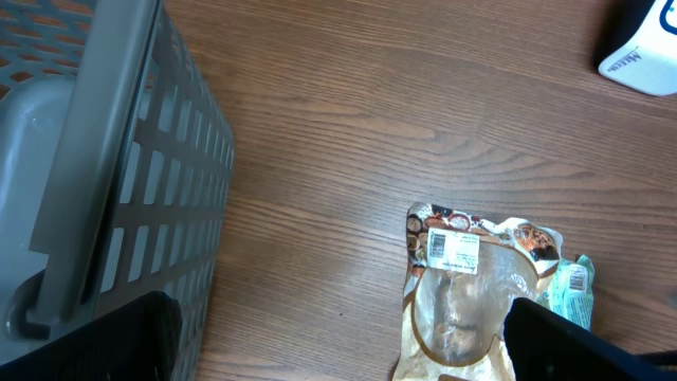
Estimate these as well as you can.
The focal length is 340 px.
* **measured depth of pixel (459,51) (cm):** 39.2
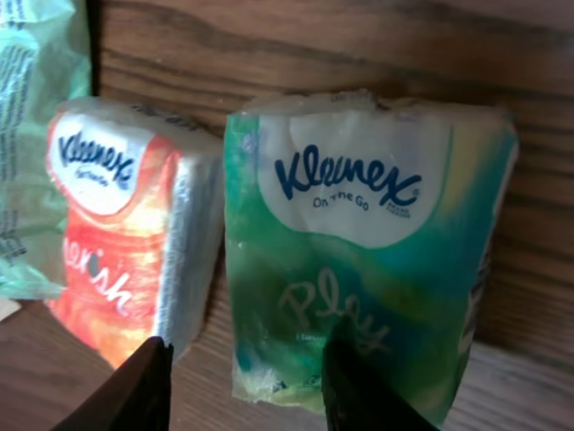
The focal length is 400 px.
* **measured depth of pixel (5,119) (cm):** 10.7
